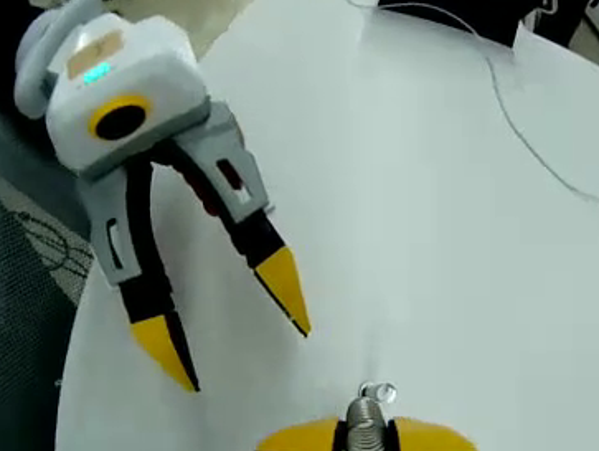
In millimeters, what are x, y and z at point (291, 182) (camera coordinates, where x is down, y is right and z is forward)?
(-38, -8, 305)

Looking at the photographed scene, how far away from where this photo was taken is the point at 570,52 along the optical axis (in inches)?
18.11

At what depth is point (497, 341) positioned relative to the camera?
234mm

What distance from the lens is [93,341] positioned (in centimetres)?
24.3

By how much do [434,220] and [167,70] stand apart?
0.800 ft

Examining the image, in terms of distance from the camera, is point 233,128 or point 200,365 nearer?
point 233,128

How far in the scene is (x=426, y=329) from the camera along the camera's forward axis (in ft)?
0.79

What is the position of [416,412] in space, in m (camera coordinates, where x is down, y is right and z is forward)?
(0.134, 0.080, 0.213)

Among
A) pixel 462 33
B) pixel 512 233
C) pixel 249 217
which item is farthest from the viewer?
pixel 462 33

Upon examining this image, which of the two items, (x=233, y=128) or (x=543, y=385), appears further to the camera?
(x=543, y=385)

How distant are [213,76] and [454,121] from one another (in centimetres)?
28.0

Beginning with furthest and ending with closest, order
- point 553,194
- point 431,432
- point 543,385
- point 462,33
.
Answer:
point 462,33
point 553,194
point 543,385
point 431,432

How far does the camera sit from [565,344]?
8.94 inches

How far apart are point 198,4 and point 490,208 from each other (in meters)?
2.33

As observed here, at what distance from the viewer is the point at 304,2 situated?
0.47 metres

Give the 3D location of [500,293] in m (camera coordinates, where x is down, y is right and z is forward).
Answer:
(0.056, 0.168, 0.253)

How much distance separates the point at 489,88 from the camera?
376 mm

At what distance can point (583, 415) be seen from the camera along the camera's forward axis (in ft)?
0.64

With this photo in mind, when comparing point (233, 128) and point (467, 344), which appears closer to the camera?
point (233, 128)

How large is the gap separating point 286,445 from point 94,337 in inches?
9.41

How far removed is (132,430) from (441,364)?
24.4 cm

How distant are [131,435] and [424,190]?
32.4cm

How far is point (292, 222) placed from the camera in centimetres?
28.7
